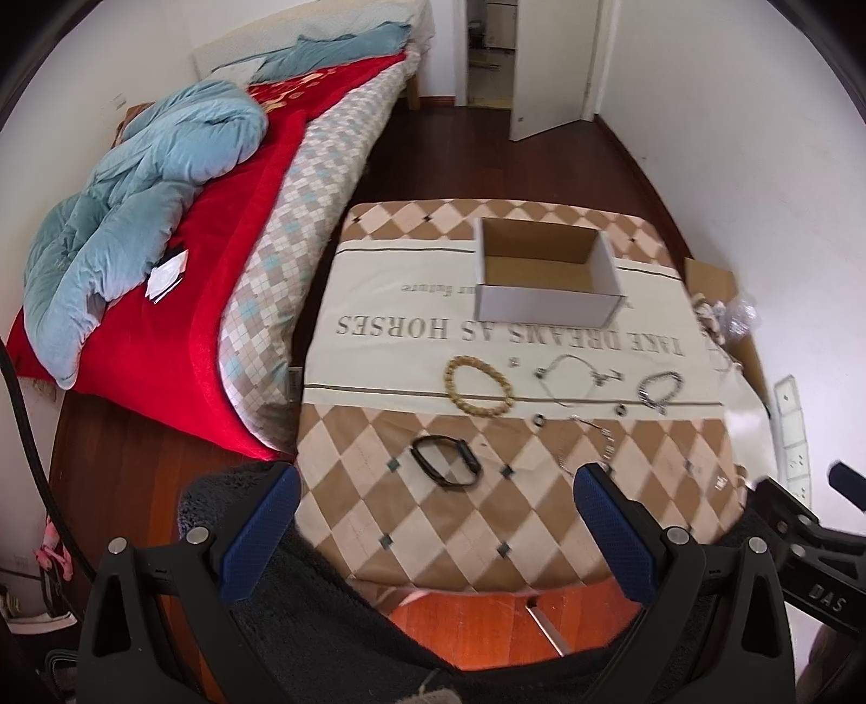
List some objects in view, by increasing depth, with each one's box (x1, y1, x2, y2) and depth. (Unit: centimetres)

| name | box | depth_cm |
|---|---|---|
| silver chain bracelet | [638, 371, 684, 415] | 35.5 |
| yellow beaded bracelet | [444, 356, 515, 418] | 36.2 |
| red blanket | [7, 54, 405, 459] | 38.5 |
| bed | [8, 0, 432, 459] | 40.8 |
| white cardboard box | [473, 218, 625, 329] | 45.0 |

